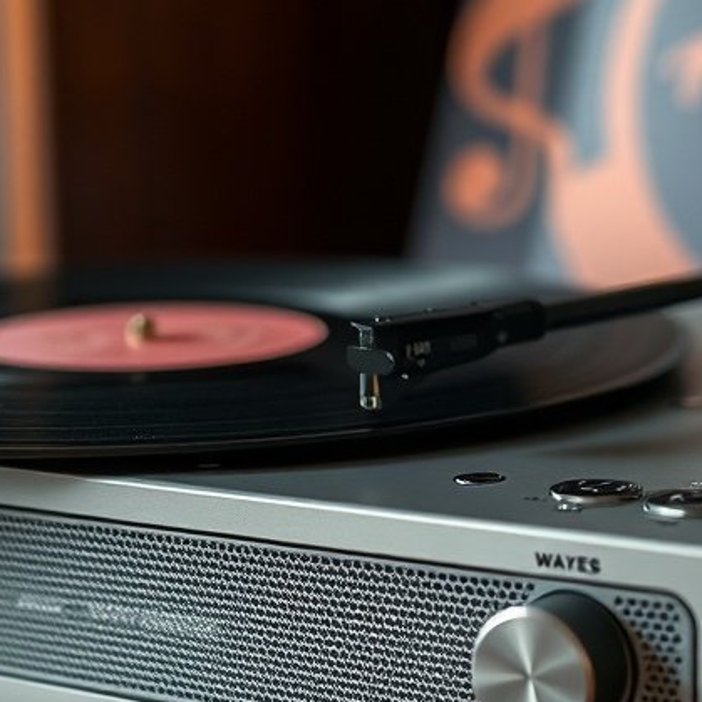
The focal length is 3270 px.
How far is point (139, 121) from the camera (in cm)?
135.5
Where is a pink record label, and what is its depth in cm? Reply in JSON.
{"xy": [146, 337], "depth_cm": 92.9}
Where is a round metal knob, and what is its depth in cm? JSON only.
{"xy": [553, 669], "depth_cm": 74.1}
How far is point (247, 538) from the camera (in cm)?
78.8
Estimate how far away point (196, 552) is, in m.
0.798
